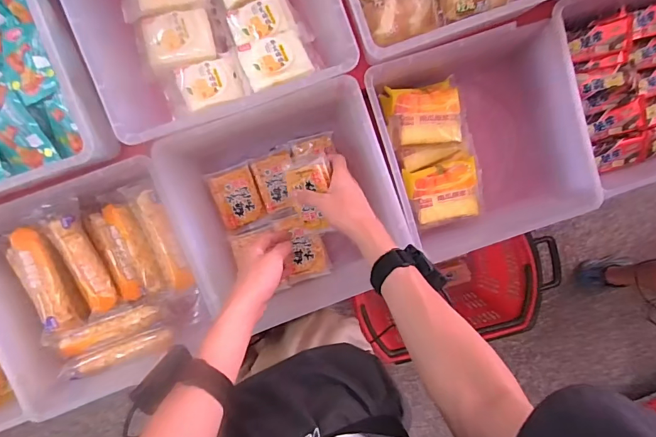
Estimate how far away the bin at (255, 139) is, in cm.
63.5
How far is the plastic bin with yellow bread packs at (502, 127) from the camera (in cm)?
65.9
